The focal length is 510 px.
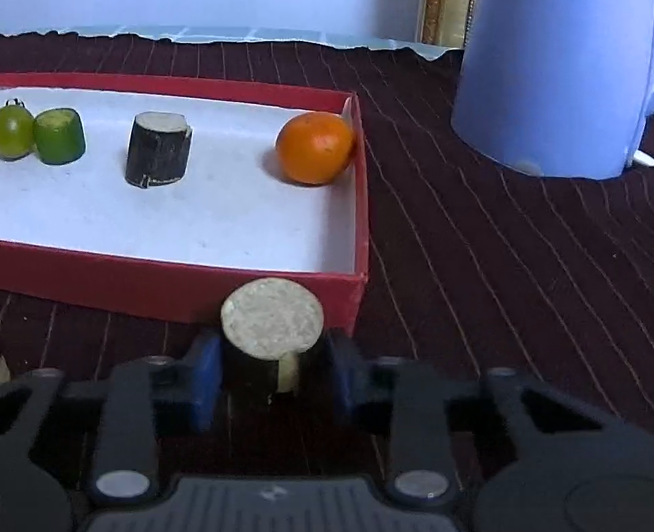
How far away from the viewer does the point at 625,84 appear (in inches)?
11.43

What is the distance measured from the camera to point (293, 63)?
0.47 meters

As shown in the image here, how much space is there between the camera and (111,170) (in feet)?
0.89

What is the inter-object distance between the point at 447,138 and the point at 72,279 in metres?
0.28

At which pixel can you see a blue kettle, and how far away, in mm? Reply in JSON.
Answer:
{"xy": [576, 11], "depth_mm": 267}

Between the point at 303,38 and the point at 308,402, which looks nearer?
the point at 308,402

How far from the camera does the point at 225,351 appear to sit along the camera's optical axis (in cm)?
13.4

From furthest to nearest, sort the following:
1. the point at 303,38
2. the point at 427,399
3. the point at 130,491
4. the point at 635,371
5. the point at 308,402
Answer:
the point at 303,38 → the point at 635,371 → the point at 308,402 → the point at 427,399 → the point at 130,491

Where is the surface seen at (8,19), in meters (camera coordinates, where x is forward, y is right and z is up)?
(0.834, -0.672, 0.516)

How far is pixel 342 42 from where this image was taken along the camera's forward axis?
0.58 m

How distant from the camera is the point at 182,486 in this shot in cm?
5.8

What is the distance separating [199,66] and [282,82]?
0.09m

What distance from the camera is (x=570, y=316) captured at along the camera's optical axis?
8.38 inches

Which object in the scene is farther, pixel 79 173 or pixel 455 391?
pixel 79 173

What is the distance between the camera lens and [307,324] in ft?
0.45

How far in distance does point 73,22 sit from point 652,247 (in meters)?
1.02

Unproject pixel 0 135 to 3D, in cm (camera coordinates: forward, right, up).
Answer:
(25.9, -20.0, 7.7)

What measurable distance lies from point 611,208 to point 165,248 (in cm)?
26.9
